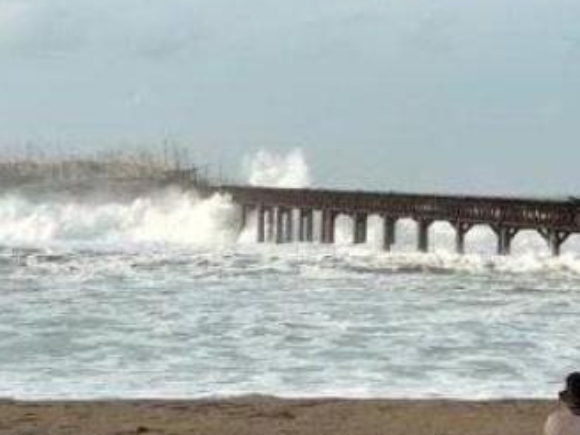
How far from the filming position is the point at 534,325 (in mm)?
28903

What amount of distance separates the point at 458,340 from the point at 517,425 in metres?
9.80

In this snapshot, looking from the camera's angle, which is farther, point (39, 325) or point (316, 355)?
point (39, 325)

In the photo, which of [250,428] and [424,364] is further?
[424,364]

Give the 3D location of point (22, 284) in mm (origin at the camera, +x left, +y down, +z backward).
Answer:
(7200, 1820, -40175)

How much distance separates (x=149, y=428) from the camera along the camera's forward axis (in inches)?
631

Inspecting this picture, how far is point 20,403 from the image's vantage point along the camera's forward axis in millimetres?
17977

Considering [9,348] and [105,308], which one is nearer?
[9,348]

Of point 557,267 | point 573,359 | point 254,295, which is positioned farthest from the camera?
point 557,267

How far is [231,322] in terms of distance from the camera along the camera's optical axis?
29408mm

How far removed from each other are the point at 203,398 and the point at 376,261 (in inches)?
1384

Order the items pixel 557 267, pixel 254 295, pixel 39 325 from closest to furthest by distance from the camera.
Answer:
pixel 39 325, pixel 254 295, pixel 557 267

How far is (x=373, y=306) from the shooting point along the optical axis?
108ft

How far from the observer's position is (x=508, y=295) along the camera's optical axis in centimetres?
3705

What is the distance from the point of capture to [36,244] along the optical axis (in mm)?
67436

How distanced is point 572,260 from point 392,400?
36.7 m

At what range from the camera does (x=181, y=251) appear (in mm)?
63460

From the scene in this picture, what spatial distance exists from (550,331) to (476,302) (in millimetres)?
6602

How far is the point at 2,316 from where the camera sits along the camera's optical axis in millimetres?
29910

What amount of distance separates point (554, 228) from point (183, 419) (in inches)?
1428

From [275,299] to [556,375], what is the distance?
1463cm

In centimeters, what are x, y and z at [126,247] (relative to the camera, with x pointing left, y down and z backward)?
(738, 137, -6735)

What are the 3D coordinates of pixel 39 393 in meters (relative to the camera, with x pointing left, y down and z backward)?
(3.28, 2.31, -19.58)
